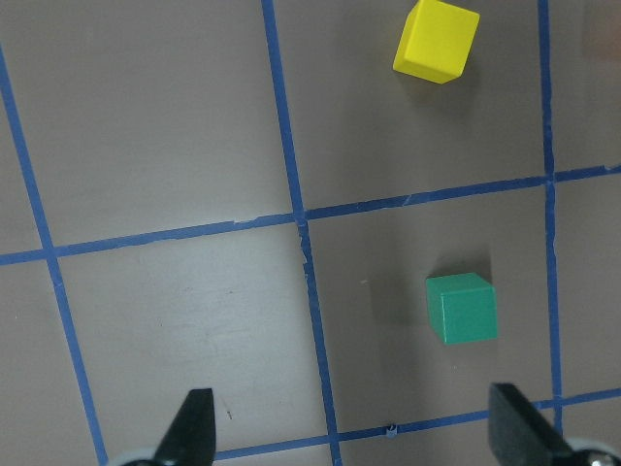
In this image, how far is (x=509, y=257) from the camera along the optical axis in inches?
17.63

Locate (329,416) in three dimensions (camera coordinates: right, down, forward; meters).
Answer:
(0.015, 0.193, 0.472)

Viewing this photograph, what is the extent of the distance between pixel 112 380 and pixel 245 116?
29.5 centimetres

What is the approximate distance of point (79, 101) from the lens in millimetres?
403

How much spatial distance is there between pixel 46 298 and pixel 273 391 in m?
0.24

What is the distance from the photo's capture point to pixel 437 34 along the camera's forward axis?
0.36 metres

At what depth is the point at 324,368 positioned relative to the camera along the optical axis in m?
0.46

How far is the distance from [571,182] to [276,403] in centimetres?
37.0

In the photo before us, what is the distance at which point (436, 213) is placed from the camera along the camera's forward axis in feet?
1.43

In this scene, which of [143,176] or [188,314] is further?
[188,314]

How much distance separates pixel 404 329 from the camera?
457mm

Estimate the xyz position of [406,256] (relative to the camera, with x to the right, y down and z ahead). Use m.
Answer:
(0.090, 0.024, 0.443)

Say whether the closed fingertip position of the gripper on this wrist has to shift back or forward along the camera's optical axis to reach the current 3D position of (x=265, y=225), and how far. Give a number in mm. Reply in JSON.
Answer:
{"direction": "forward", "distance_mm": 271}

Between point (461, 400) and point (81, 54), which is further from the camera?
point (461, 400)

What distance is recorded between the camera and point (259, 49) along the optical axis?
0.40 m

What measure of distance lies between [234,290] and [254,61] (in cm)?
21.6

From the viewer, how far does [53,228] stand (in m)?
0.42

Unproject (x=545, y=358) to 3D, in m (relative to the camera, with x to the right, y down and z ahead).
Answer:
(0.242, 0.133, 0.470)

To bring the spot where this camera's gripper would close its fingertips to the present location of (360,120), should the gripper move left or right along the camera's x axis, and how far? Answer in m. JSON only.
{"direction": "right", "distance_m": 0.031}

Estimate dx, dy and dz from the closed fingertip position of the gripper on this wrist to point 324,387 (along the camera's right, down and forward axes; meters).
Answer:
(-0.002, 0.103, 0.305)

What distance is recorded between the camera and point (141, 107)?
15.98 inches

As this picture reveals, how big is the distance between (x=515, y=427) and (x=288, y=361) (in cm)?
35.2

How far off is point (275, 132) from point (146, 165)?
12.3 cm

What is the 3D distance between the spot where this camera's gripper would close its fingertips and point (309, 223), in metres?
0.28
